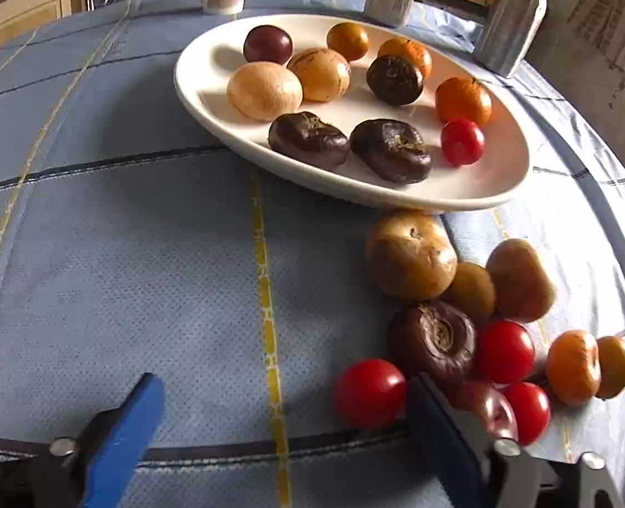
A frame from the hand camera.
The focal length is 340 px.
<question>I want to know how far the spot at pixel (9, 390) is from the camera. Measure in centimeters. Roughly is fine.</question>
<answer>Approximately 10 cm.</answer>
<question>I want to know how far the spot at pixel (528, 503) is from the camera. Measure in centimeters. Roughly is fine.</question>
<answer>Approximately 5 cm.</answer>
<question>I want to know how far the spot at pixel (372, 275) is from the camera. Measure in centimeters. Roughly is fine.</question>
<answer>Approximately 15 cm.</answer>
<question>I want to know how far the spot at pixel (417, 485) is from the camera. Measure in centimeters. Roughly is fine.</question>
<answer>Approximately 11 cm.</answer>
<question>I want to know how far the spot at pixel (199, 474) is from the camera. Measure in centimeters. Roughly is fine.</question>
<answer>Approximately 10 cm.</answer>
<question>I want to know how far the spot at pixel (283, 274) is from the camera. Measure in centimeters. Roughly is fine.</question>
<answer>Approximately 15 cm.</answer>
